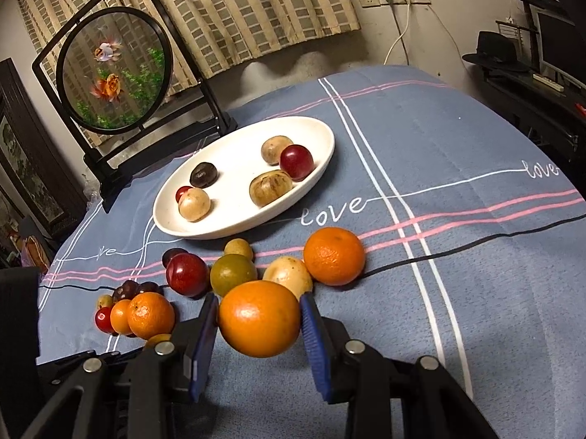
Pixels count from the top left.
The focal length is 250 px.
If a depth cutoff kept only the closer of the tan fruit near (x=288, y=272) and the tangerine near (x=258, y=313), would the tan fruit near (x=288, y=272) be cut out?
yes

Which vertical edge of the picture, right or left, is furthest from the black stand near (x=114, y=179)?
right

